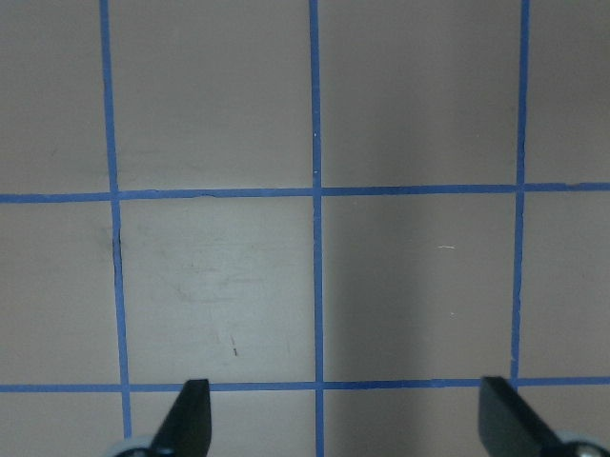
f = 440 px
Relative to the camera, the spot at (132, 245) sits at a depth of 53.1 centimeters.
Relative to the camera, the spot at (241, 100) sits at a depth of 51.5 centimeters.
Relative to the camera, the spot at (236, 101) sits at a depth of 51.5 centimeters.
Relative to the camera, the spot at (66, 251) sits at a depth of 53.1 centimeters.
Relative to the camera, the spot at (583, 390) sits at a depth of 54.7 centimeters.
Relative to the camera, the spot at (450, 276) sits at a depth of 53.4 centimeters.
